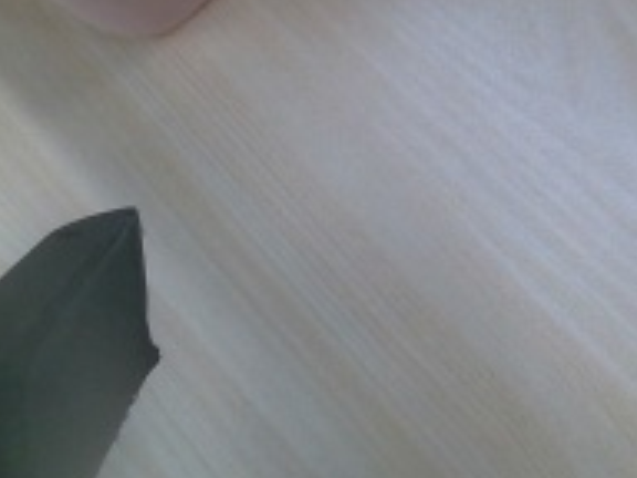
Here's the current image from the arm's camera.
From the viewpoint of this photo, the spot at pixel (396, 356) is 21.0 cm away.
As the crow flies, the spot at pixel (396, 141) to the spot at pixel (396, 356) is 6.3 cm.
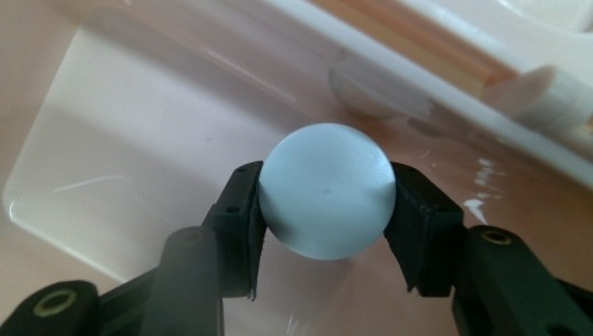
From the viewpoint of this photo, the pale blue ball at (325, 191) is 8.6 cm away.
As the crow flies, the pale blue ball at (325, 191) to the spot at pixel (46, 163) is 18.1 cm.
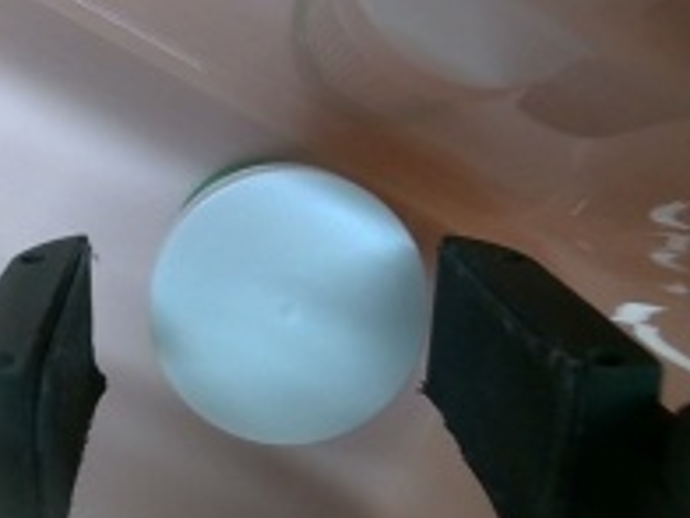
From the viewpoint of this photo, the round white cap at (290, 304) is 10.9 cm away.
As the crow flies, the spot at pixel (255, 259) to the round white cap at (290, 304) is 0.8 cm.
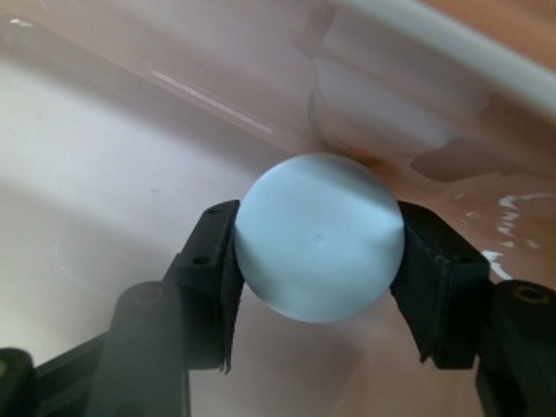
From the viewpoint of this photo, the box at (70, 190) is 15.8 cm away.
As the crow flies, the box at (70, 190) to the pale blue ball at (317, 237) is 12.1 cm.
